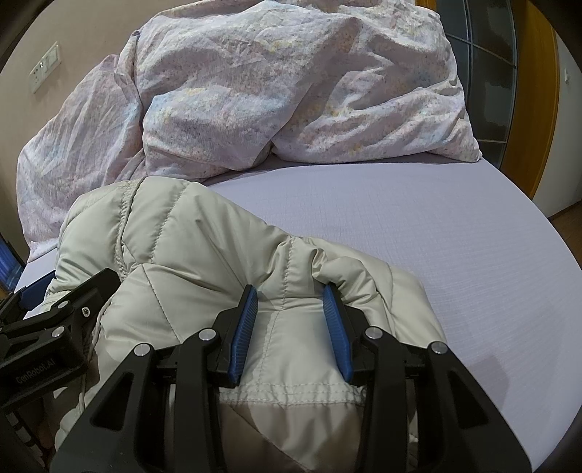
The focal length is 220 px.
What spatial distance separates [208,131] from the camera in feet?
0.883

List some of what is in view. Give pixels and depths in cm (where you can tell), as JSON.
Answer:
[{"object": "bed", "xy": [254, 73], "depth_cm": 23.3}, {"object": "wall socket plate", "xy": [44, 69]}]

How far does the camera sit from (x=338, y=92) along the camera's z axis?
0.848 feet

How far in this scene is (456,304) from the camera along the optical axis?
14.4 cm

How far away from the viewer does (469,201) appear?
0.226 m

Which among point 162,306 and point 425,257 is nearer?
point 162,306

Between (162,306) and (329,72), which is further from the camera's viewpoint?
(329,72)

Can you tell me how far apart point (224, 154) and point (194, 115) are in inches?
2.93

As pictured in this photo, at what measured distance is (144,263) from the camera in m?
0.105

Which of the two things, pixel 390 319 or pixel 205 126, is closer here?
pixel 390 319

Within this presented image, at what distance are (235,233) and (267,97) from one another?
22.1 centimetres

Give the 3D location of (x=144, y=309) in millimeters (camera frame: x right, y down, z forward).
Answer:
(-73, 36, 90)

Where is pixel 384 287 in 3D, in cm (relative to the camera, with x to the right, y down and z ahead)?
(5.4, 3.0, 12.0)

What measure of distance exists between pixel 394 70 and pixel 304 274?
1.050ft

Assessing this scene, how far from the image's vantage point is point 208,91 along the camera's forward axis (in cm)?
25.4

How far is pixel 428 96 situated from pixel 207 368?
407mm

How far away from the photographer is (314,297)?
4.84 inches

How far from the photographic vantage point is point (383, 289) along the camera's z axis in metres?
0.119
